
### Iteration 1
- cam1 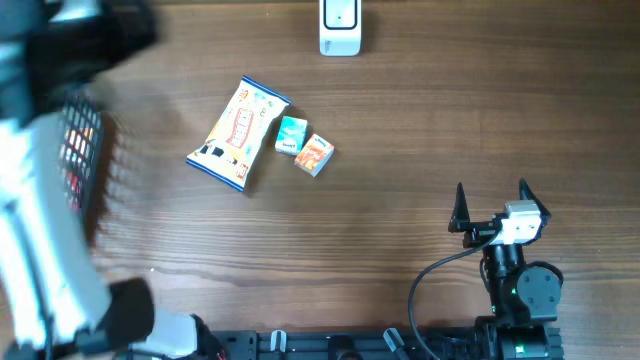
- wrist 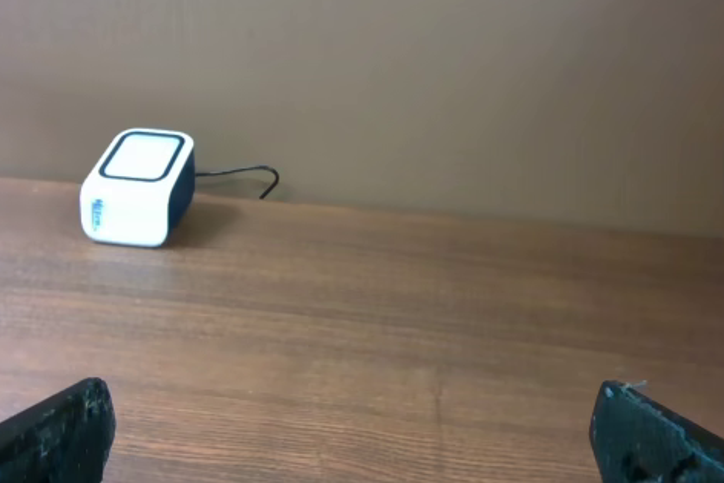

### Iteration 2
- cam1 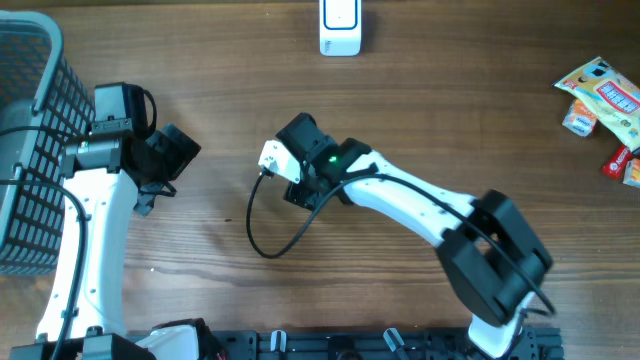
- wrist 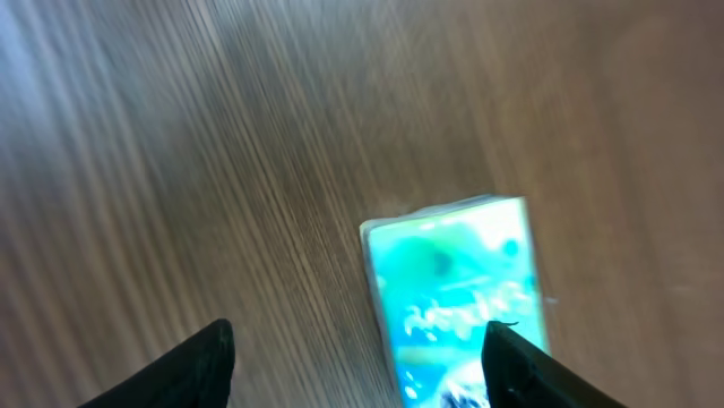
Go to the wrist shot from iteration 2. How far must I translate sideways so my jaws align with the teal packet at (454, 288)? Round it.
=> right: 0.03 metres
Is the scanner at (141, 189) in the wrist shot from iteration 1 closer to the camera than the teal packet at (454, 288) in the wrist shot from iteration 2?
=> no
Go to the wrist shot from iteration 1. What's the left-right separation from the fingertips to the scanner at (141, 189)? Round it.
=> left: 0.21 metres
